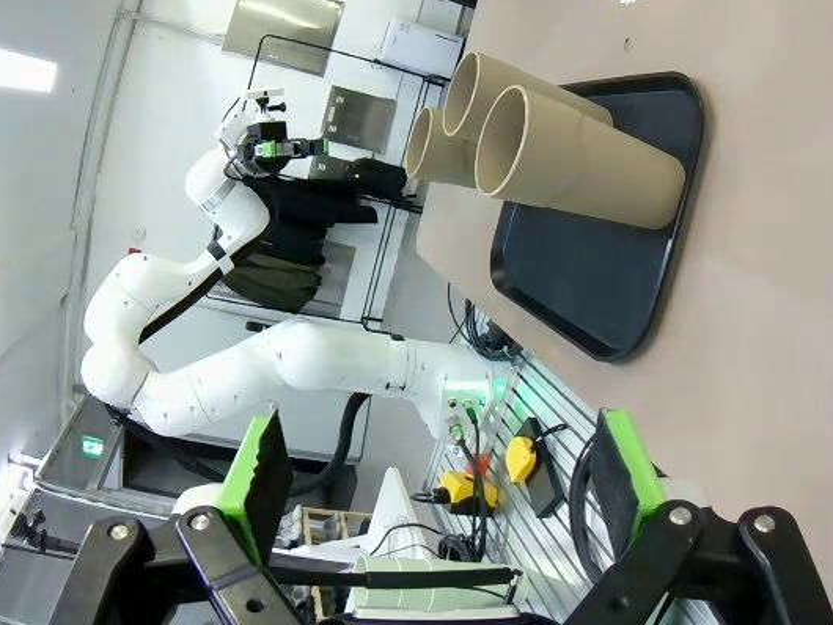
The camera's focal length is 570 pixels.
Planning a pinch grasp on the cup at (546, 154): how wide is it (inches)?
Best guess: 3 inches.
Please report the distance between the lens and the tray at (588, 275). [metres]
Roughly 0.55 metres from the viewpoint.
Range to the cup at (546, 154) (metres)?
It's roughly 0.38 metres from the lens.
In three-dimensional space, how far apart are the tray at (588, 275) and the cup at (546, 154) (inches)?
That's roughly 8 inches.
